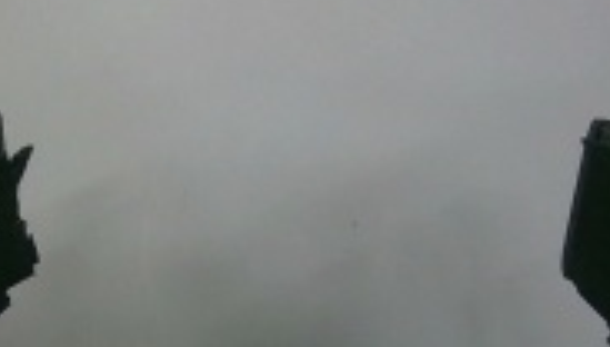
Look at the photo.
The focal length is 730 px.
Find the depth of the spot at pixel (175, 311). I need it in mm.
143 mm

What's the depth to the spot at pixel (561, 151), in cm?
17.7 cm

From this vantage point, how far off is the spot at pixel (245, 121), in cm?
16.9 cm

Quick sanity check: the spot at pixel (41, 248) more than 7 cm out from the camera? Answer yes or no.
yes

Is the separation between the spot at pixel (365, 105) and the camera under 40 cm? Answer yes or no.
yes

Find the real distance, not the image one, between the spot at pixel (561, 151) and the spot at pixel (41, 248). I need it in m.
0.120 m

